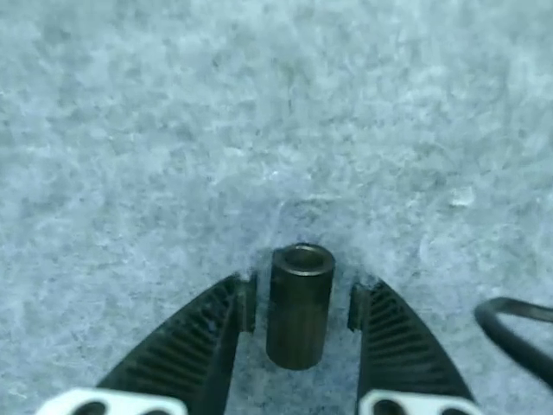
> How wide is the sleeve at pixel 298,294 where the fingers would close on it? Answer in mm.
Approximately 18 millimetres
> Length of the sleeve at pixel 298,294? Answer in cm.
Approximately 3.9 centimetres
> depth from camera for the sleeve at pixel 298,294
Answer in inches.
Approximately 4.3 inches
